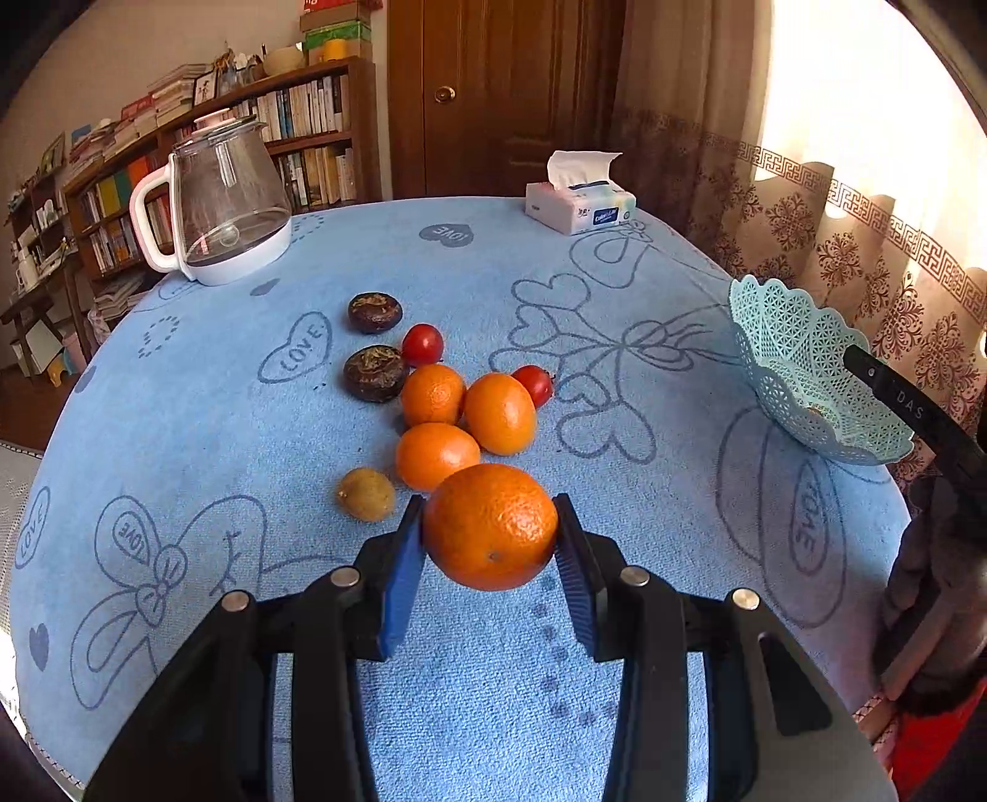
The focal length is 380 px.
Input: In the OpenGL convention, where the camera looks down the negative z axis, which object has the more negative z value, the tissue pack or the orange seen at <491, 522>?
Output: the tissue pack
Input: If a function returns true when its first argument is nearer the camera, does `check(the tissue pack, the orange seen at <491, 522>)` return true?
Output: no
